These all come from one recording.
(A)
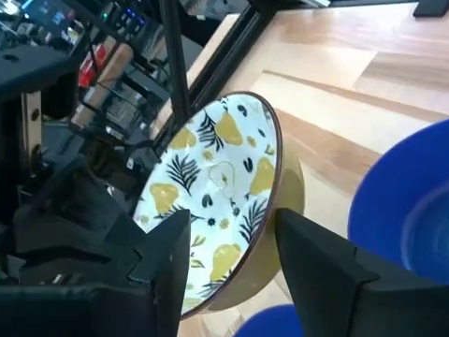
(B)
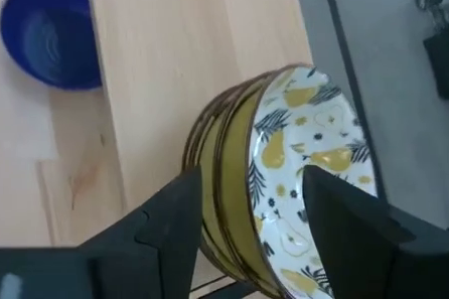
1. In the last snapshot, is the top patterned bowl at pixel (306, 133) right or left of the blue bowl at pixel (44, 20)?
Right.
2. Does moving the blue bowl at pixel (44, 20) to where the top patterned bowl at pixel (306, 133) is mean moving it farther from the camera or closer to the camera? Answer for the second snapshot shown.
Closer.
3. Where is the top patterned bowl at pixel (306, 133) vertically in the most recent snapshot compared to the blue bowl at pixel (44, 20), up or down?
Down.
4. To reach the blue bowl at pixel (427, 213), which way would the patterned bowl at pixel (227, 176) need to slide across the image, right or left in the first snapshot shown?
Right.
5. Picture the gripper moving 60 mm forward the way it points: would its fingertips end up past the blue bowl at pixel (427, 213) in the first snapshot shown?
No.
